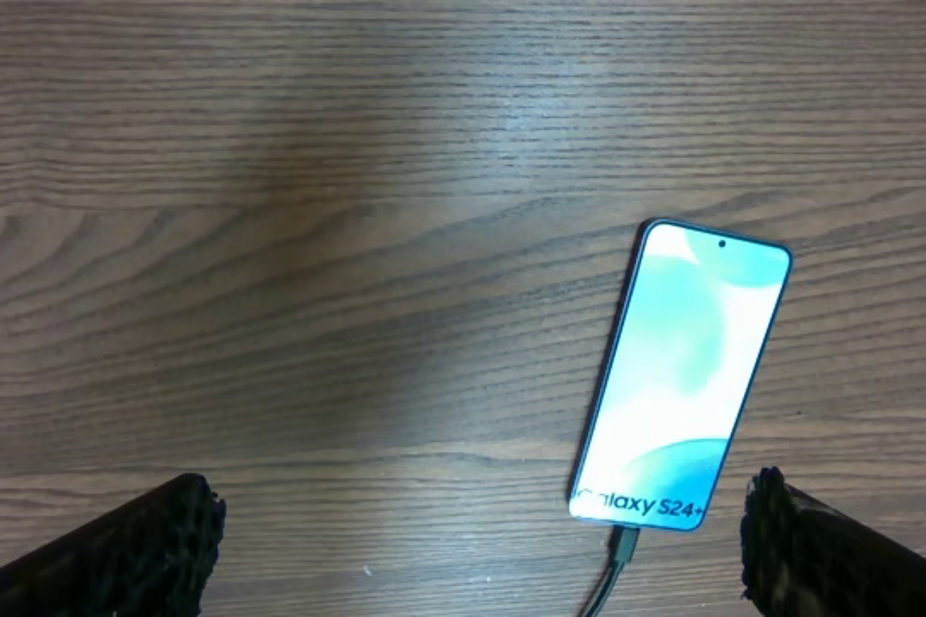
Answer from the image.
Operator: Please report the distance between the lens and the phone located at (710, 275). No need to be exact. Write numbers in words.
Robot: Twenty-six centimetres.
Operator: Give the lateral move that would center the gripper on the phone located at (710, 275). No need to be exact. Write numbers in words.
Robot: Right by ten centimetres.
